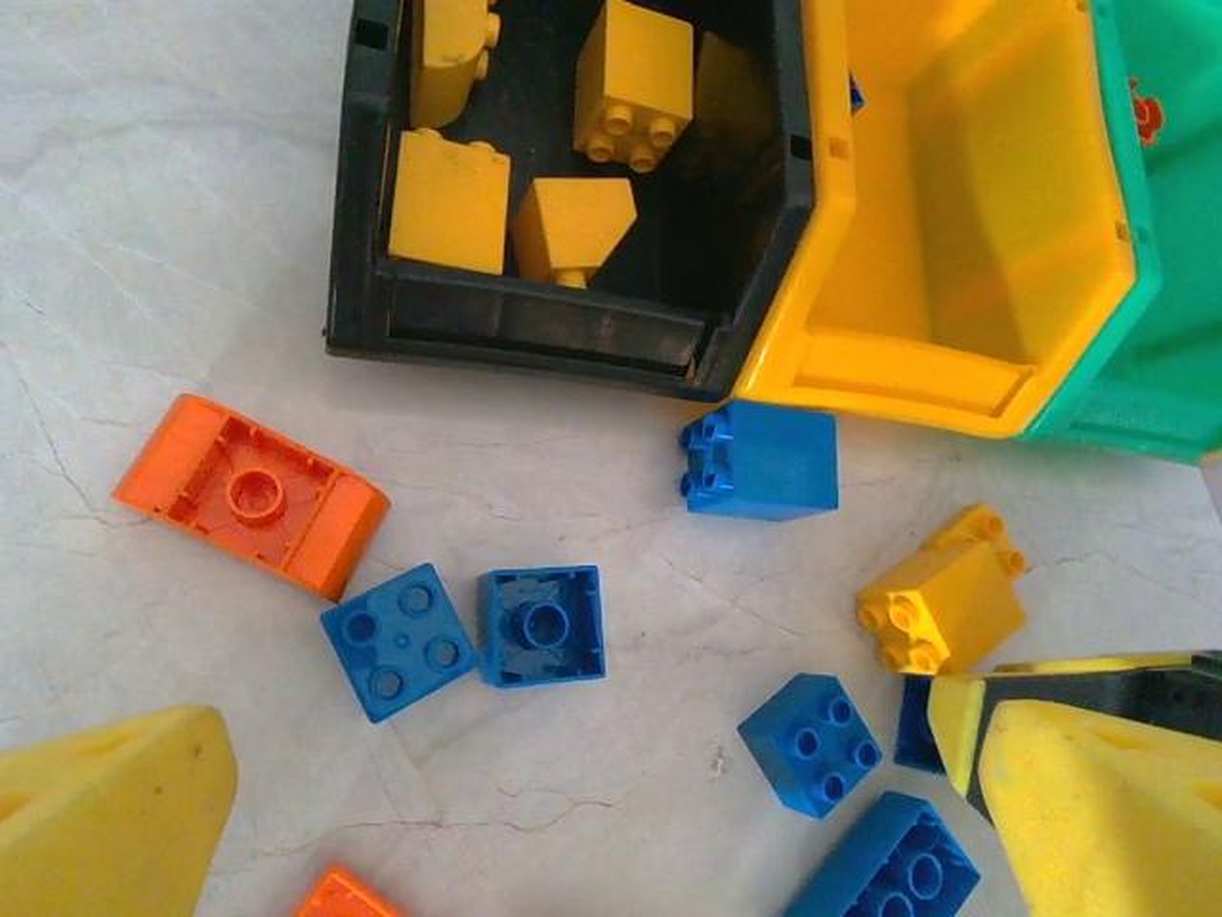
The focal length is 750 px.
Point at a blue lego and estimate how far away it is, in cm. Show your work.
Position in the image: (812, 746)
Edges: (766, 773), (859, 716)
Size in pixels = √((859 - 766)² + (773 - 716)²) = 109 px
Physical size ≈ 3.4 cm
Depth = focal length × physical size / size in pixels = 750 × 3.4 / 109 = 23.4 cm
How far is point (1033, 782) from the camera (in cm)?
8.3
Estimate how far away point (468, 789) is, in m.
0.212
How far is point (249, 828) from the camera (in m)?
0.192
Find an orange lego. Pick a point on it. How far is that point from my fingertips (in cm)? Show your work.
Where the fingertips would meet: pixel (606, 744), depth ≈ 9.3 cm
Orange lego: pixel (214, 472), depth ≈ 18.9 cm
Forward = object depth - fingertip depth = 18.9 - 9.3 = 9.6 cm
Right of the fingertips ≈ -9.8 cm
Down from the fingertips ≈ -3.2 cm
Total distance = √(forward² + right² + down²) = √(9.6² + (-9.8)² + (-3.2)²) = 14.1 cm
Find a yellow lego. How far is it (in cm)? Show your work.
Position in the image: (638, 56)
Edges: (578, 83), (692, 90)
Size in pixels = √((692 - 578)² + (90 - 83)²) = 114 px
Physical size ≈ 3.9 cm
Depth = focal length × physical size / size in pixels = 750 × 3.9 / 114 = 25.7 cm
